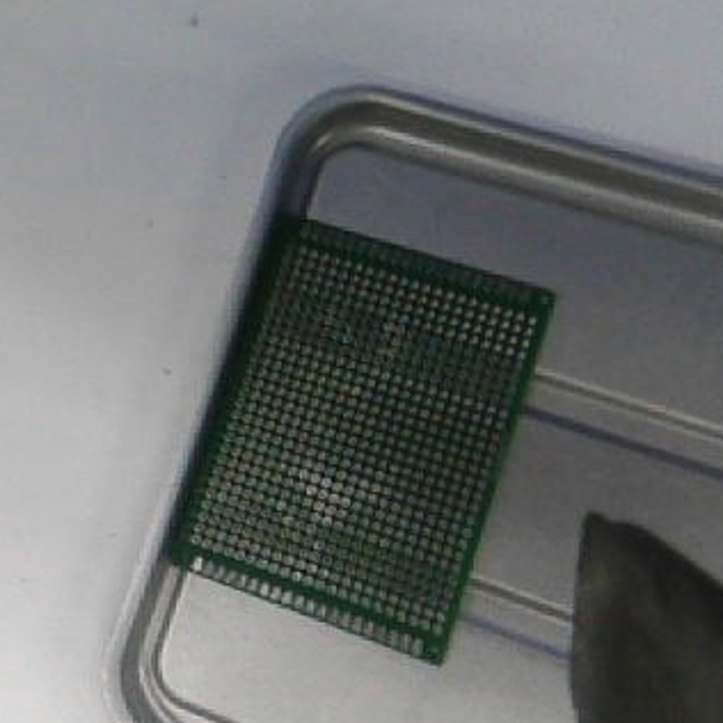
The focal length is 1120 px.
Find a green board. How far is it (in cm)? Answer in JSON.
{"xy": [369, 396], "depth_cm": 24.2}
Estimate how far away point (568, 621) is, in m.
0.231
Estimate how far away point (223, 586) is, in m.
0.242
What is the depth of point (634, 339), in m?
0.237
